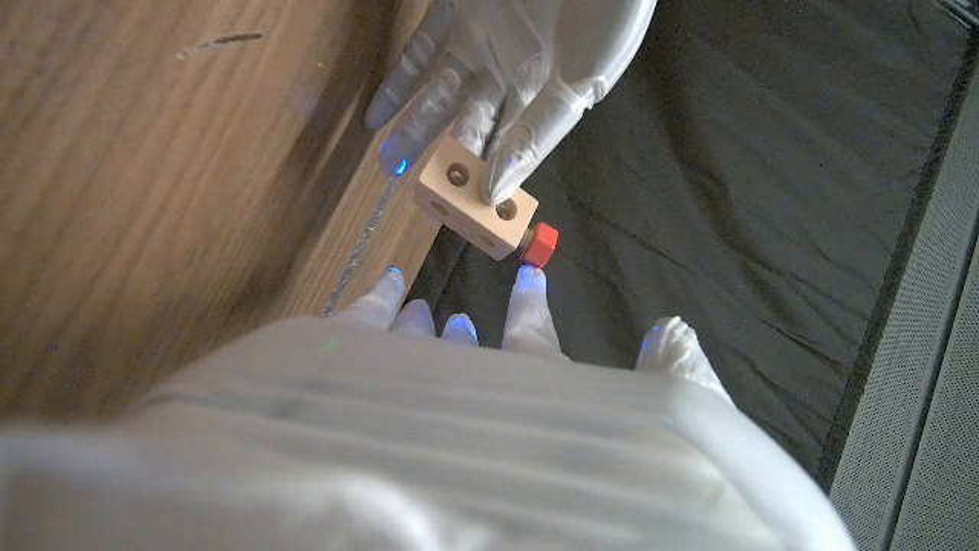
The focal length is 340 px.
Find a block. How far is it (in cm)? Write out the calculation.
Location: (478, 199)
Endpoints: (423, 163), (521, 237)
Apparent size = √((521 - 423)² + (237 - 163)²) = 123 px
True size ≈ 6.2 cm
Depth = focal length × true size / apparent size = 340 × 6.2 / 123 = 17.1 cm
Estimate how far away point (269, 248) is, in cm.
21.1
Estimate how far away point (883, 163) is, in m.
0.675
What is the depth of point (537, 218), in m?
0.618
